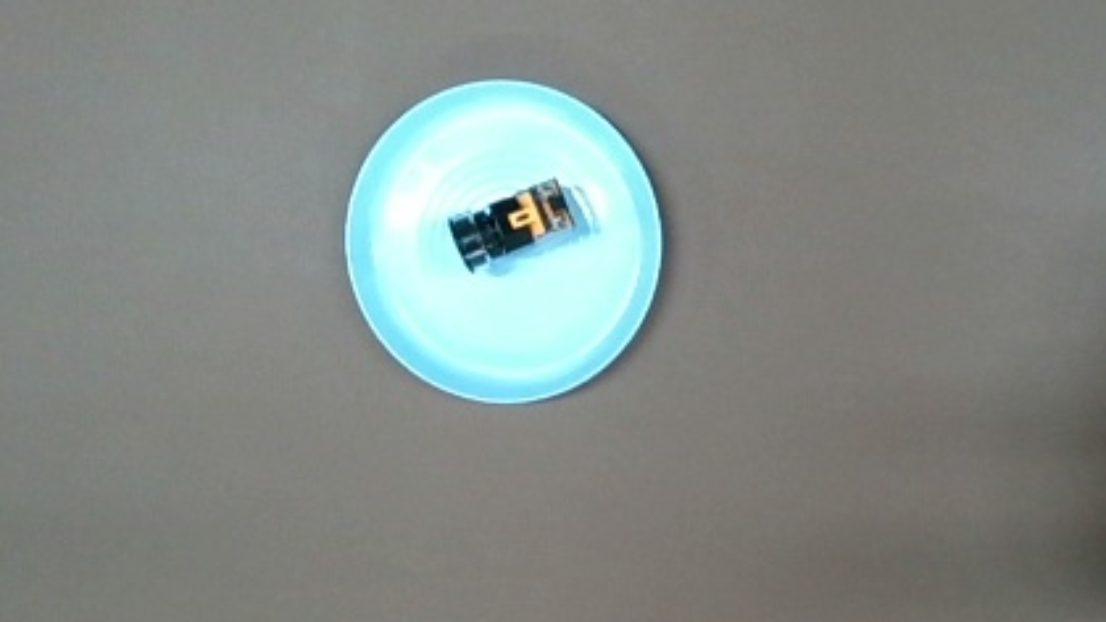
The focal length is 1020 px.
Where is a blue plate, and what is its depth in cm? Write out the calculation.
Position in the image: (525, 328)
Edges: (502, 83), (502, 401)
Size in the image = 401 - 83 = 318 px
True size: about 18.4 cm
Distance = focal length * true size / size in the image = 1020 * 18.4 / 318 = 59.0 cm
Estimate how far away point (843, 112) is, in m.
0.59
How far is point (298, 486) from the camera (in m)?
0.64
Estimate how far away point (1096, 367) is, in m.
0.61
